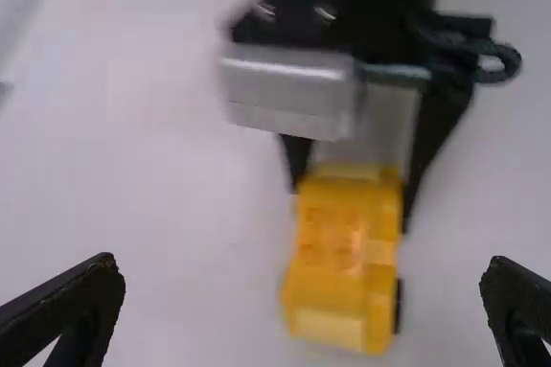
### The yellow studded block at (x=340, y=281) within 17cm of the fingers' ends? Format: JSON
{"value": true}

